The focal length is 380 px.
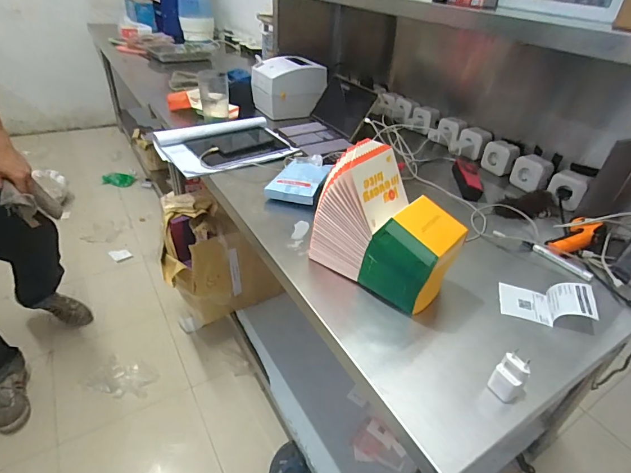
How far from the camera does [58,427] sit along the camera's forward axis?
125.3cm

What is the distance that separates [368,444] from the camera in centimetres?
104.2

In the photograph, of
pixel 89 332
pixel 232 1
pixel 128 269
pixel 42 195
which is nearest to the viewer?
pixel 42 195

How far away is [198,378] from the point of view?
1408mm

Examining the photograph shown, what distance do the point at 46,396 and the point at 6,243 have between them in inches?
20.35

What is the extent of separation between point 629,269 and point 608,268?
0.045 metres

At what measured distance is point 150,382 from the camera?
1.389 m

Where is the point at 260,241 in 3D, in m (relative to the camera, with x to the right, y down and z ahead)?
(-0.104, 0.010, 0.737)

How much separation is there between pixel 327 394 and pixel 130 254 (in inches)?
49.86

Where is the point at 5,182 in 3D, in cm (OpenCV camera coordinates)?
(-79.1, -13.8, 102.6)

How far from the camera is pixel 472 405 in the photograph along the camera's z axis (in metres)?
0.500

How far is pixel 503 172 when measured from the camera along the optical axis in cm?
101.6

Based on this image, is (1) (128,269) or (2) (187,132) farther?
(1) (128,269)

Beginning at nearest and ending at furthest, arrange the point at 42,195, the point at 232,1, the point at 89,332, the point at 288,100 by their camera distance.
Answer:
the point at 42,195 → the point at 288,100 → the point at 89,332 → the point at 232,1

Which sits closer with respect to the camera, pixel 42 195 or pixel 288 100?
pixel 42 195

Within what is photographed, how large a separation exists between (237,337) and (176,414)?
0.314 metres

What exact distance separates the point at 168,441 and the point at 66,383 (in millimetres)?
423

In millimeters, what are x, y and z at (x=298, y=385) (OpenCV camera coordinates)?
(-54, 479, 1240)

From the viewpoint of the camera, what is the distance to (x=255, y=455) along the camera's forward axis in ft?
3.925

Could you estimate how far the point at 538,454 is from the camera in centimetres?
123.8

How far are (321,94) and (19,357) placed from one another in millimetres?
1377

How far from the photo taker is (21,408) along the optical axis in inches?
49.96
